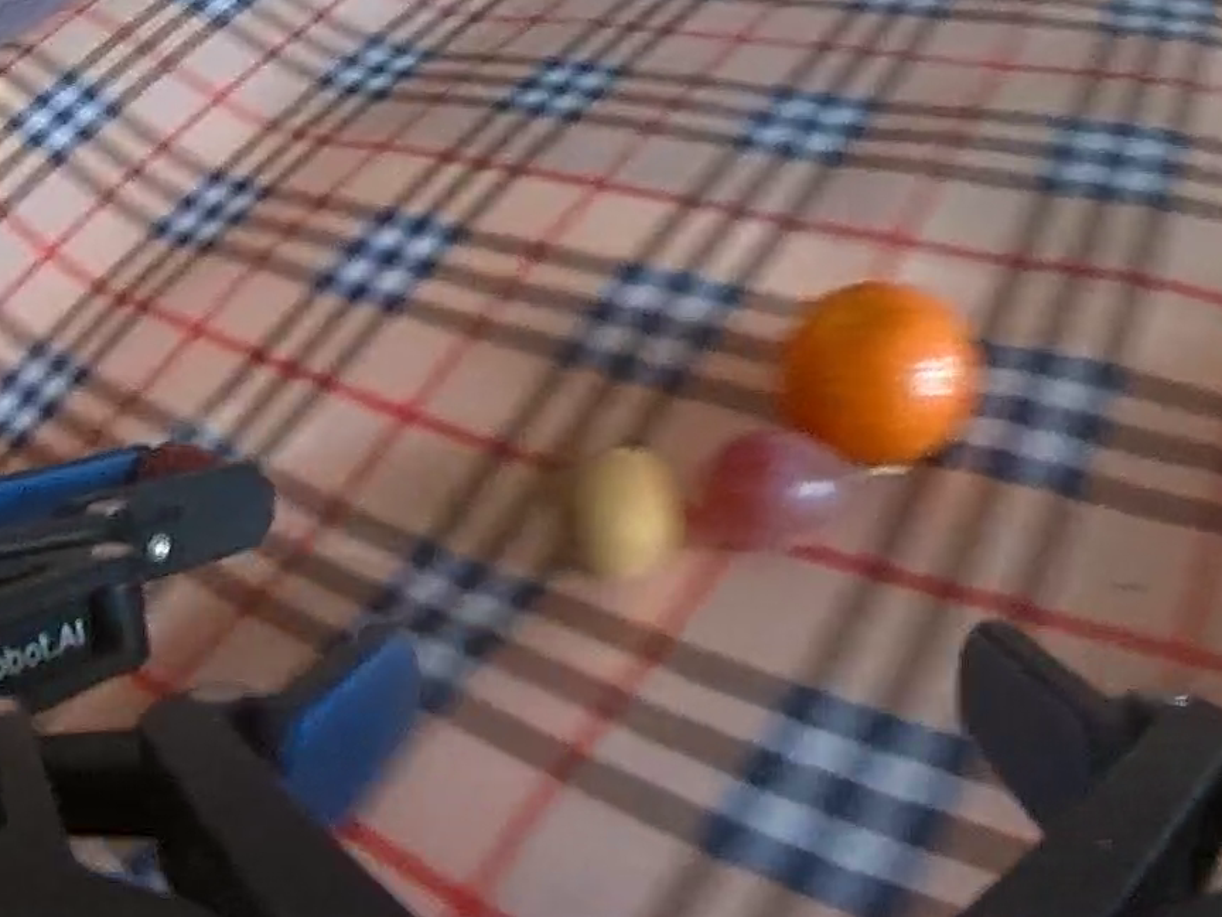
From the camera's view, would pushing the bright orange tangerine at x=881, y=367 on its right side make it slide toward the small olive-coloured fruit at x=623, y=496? Yes.
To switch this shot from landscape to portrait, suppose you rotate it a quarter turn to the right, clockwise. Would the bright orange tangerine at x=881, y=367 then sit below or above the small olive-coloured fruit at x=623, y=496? Below.
